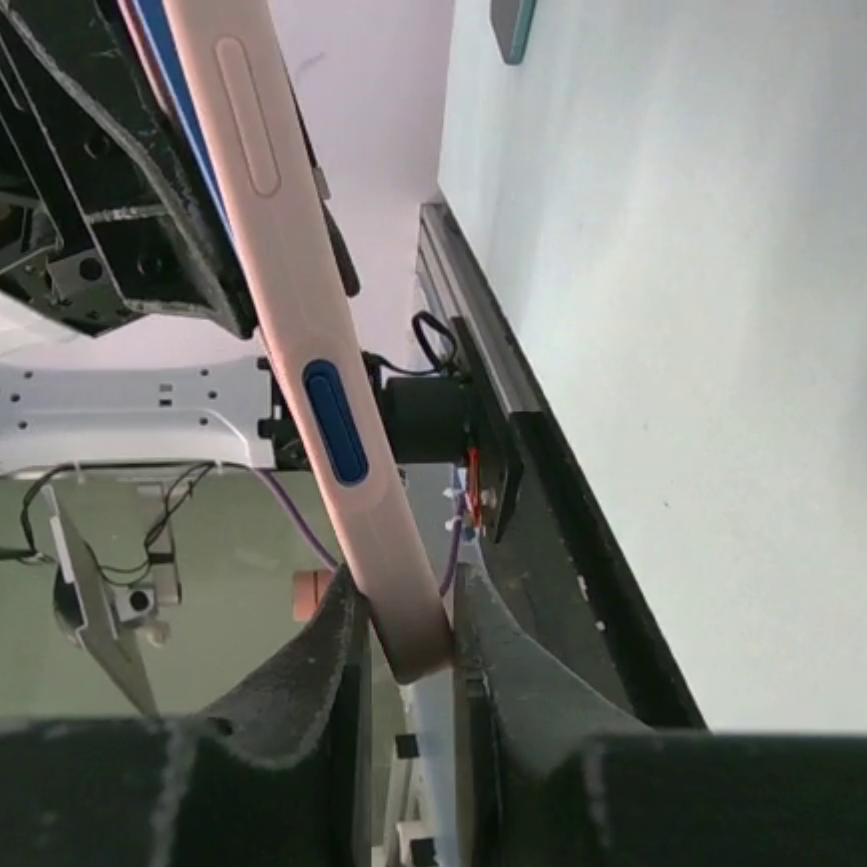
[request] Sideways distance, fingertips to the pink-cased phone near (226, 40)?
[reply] 0.9 in to the left.
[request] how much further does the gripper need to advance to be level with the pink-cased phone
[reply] 0.6 in or so.
